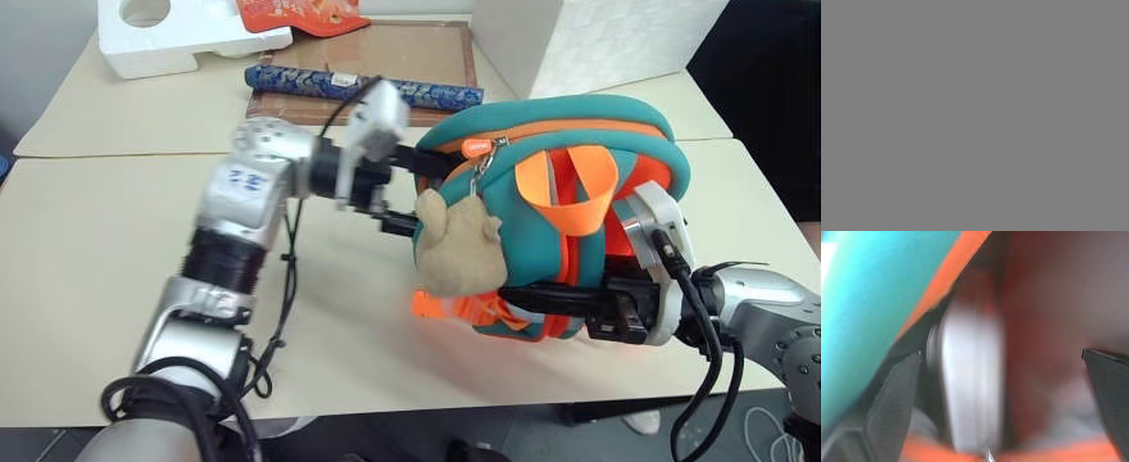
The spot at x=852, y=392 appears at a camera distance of 2.5 in.
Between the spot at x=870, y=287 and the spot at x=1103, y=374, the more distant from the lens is the spot at x=1103, y=374.
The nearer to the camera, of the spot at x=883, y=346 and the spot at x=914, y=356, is the spot at x=883, y=346.
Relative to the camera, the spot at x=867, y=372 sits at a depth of 2.5 in.
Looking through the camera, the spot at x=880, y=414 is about 2.6 in away.
